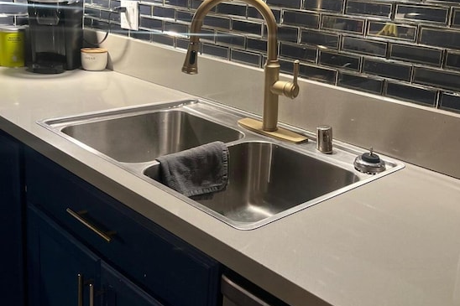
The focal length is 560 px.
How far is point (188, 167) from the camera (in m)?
1.426
